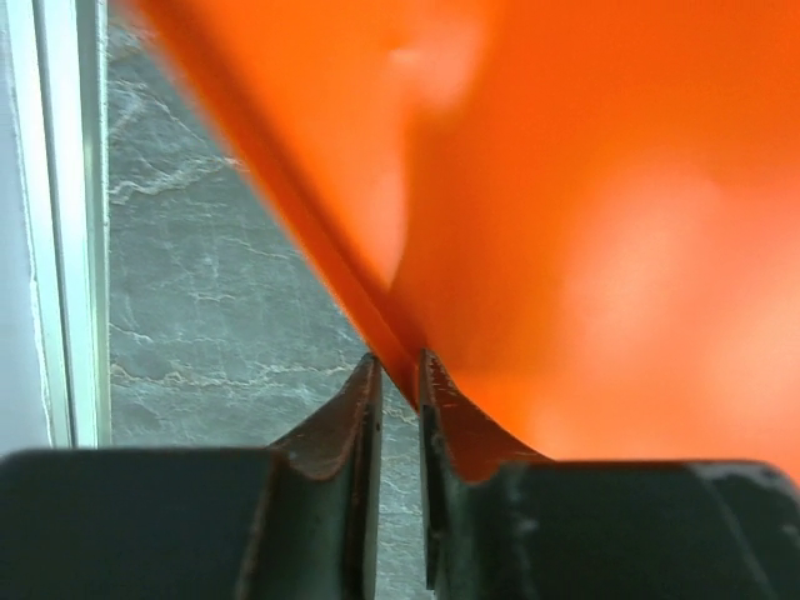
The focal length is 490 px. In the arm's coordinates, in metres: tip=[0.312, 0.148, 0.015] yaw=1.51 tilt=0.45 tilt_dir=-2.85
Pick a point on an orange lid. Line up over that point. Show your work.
Orange lid: pixel (543, 193)
Going straight down, the gripper lands at: (404, 355)
Error right in the picture ≈ 0.036 m
Error up in the picture ≈ 0.051 m
Picture right, in the arm's axes = (cos(yaw), sin(yaw)) = (cos(1.51), sin(1.51)) = (0.061, 0.998)
Picture up, in the arm's axes = (-sin(yaw), cos(yaw)) = (-0.998, 0.061)
Move = error right × picture right + error up × picture up = 0.036 × (0.061, 0.998) + 0.051 × (-0.998, 0.061) = (-0.049, 0.039) m
New position = tip + move = (0.312, 0.148) + (-0.049, 0.039) = (0.263, 0.187) m
Distance to move = √((-0.049)² + 0.039²) = 0.063 m
Lined up already (within 0.02 m)? 0.063 ≥ 0.02, so no
